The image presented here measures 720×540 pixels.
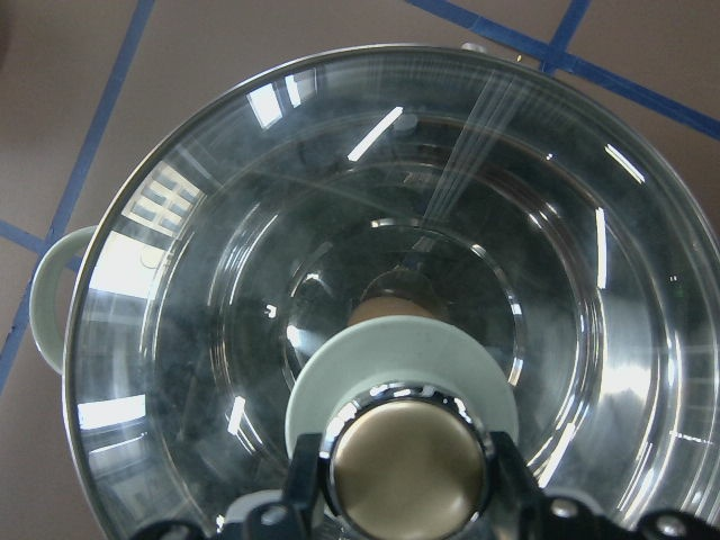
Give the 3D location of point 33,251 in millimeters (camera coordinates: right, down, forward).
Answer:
(-221, -10, 343)

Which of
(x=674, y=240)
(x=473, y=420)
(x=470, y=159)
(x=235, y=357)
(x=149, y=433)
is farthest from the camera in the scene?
(x=235, y=357)

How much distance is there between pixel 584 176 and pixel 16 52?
1.159ft

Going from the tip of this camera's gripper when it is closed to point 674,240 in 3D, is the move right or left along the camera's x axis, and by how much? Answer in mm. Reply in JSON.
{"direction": "right", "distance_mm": 99}

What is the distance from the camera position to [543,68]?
30.9cm

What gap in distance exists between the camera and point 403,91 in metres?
0.19

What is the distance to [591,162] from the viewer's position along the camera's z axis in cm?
19.5

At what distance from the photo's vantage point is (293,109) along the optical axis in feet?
0.63

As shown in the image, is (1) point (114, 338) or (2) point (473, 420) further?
(1) point (114, 338)

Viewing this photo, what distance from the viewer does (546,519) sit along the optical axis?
10.8 cm

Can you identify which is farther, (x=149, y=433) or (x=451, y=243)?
(x=451, y=243)

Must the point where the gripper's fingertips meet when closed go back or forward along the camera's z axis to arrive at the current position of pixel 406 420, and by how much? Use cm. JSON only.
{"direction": "back", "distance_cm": 2.9}

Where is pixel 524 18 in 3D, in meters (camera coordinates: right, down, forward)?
(0.094, -0.147, 0.308)

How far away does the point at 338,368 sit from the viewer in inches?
6.00

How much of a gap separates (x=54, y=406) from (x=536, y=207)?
33.1cm

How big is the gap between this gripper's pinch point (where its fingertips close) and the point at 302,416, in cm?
3.4

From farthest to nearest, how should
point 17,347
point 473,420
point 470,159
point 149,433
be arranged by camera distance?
point 17,347 → point 470,159 → point 149,433 → point 473,420

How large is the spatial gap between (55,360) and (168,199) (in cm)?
8.7

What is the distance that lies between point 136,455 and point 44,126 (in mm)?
242

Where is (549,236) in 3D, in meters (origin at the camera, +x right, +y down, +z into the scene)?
(0.088, -0.014, 0.250)

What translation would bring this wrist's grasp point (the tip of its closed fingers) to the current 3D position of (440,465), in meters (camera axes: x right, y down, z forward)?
(0.008, -0.011, -0.030)

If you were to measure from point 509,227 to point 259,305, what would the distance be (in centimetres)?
13.2

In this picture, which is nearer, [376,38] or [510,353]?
[510,353]

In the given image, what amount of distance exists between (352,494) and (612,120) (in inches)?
5.77

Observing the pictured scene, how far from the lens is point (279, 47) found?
320mm

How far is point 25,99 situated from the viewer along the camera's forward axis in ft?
1.10

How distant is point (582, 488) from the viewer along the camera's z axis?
22.5 cm
